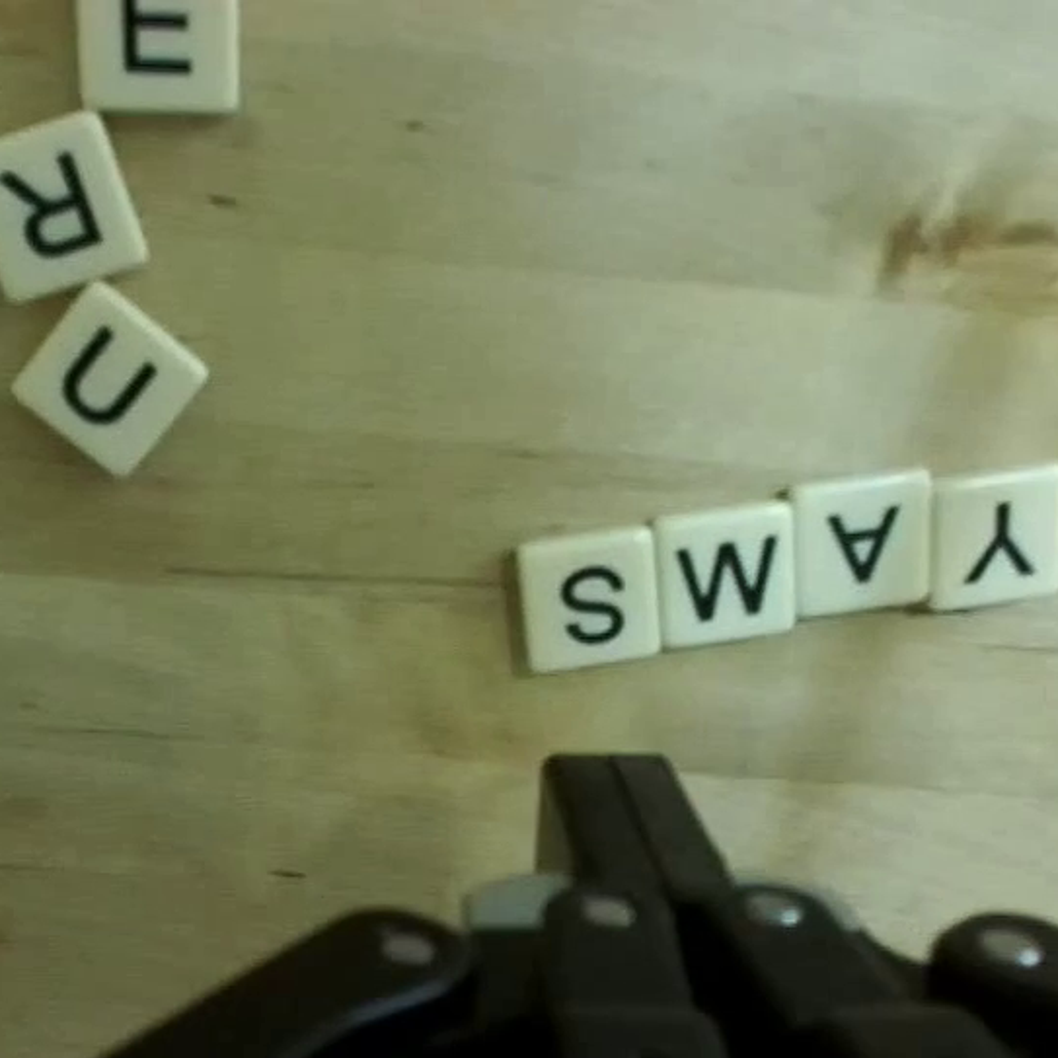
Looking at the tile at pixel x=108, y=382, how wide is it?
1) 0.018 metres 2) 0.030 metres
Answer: 1) 0.018 metres
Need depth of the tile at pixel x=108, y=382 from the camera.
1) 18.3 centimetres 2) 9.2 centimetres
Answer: 1) 18.3 centimetres
